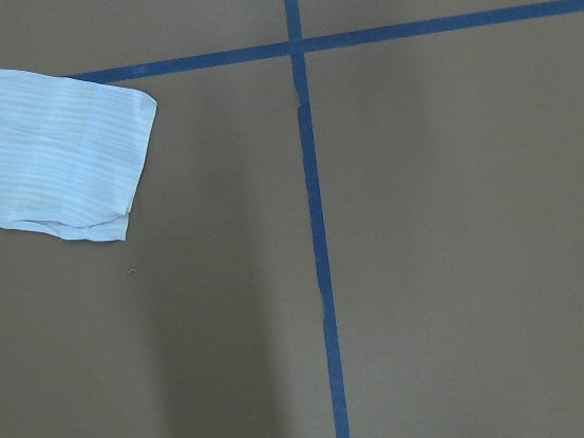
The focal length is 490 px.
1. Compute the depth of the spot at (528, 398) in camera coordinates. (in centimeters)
35.5 centimeters
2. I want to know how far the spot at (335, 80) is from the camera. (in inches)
14.1 inches
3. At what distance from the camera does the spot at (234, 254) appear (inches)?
14.4 inches
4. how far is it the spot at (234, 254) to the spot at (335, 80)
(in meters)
0.149 meters
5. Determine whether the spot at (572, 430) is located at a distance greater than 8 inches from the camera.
Yes
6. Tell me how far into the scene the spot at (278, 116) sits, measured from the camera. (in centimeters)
36.1 centimeters
